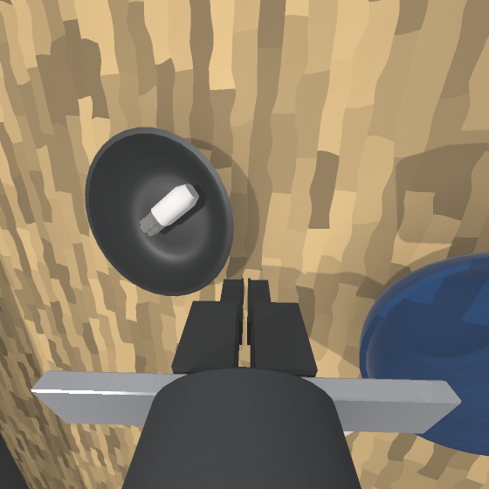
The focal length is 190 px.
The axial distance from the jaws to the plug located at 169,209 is 1.1 inches.
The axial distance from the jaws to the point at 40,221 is 2.9 inches.
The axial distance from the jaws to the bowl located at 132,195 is 2.0 inches.
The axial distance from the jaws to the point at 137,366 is 1.0 inches.
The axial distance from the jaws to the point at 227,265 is 1.2 inches.
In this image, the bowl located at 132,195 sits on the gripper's left.
